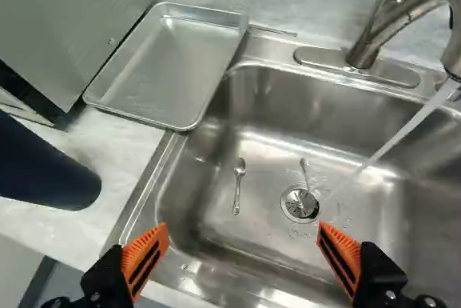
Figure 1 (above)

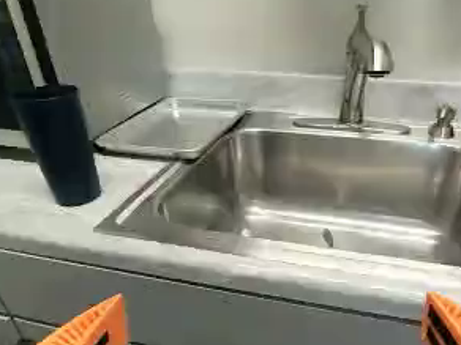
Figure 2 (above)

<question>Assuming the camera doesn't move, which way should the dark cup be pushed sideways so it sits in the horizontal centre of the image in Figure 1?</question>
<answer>right</answer>
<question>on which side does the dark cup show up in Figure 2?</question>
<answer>left</answer>
